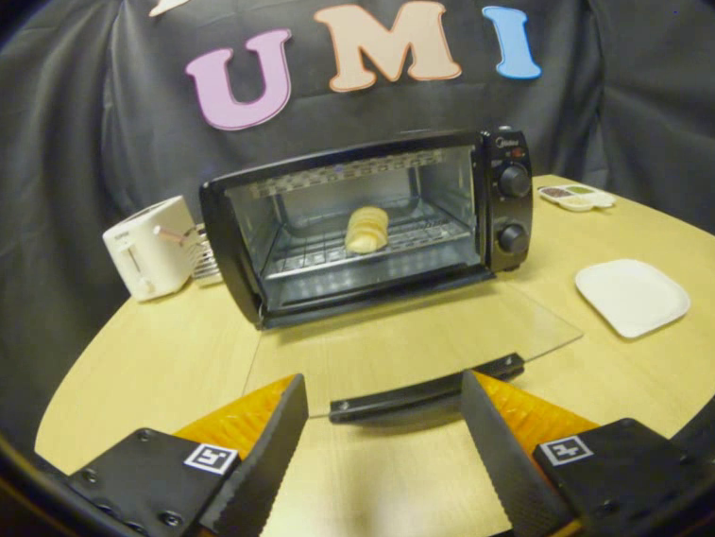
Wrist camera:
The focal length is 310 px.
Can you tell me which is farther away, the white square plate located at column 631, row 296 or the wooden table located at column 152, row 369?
Probably the wooden table.
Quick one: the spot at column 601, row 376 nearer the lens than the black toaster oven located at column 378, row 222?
yes
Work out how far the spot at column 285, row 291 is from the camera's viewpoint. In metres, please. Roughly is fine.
The depth is 0.36 metres.
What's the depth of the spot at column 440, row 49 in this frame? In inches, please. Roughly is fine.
Somewhere near 23 inches.
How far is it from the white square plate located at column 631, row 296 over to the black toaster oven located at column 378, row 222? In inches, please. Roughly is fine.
It's about 13 inches.
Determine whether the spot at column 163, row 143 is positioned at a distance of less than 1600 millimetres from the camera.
yes
